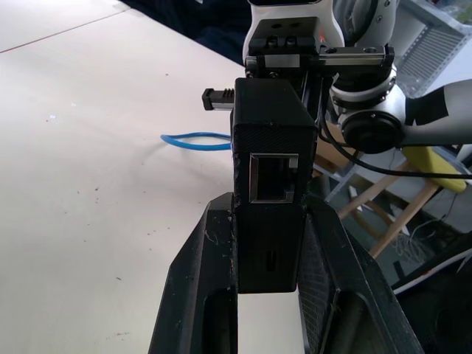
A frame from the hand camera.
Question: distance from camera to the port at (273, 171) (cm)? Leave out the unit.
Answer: 7.9

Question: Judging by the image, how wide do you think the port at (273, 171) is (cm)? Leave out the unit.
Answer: 1.2

